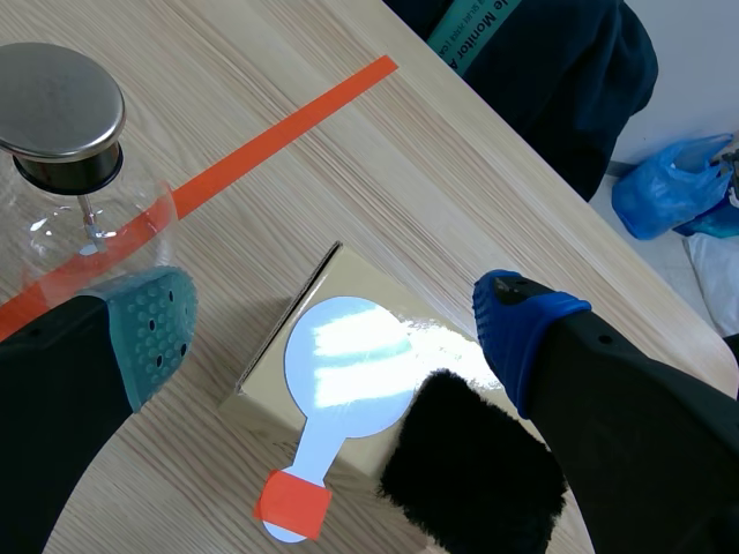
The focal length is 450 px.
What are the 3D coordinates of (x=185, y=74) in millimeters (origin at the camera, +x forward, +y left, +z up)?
(368, 158, 165)

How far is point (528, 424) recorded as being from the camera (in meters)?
0.248

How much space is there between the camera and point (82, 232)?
210 mm

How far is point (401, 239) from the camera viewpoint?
39.3 cm

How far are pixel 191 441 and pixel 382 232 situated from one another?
8.45 inches

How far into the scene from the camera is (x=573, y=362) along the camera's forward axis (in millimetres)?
89

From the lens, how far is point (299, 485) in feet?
0.642

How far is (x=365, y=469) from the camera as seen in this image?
211 millimetres

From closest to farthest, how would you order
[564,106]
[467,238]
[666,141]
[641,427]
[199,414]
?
[641,427] < [199,414] < [467,238] < [564,106] < [666,141]

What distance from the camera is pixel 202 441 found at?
27.9 cm

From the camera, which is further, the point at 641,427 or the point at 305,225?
the point at 305,225

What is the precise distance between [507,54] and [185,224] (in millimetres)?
401

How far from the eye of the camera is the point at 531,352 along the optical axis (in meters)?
0.101

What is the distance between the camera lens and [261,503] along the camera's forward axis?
0.618 ft

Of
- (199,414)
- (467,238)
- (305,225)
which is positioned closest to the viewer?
(199,414)

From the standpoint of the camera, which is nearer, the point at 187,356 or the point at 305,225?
the point at 187,356

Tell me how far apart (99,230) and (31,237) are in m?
0.031

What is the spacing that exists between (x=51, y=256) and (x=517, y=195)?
0.404 meters

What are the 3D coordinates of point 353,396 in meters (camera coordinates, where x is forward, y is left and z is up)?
(0.220, 0.011, -0.059)

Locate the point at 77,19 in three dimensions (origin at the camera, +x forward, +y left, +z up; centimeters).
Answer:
(34.8, 23.4, 20.0)

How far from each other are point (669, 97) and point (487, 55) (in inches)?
46.08

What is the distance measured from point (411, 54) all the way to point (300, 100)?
0.157m

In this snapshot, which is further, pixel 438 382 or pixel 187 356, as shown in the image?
pixel 187 356
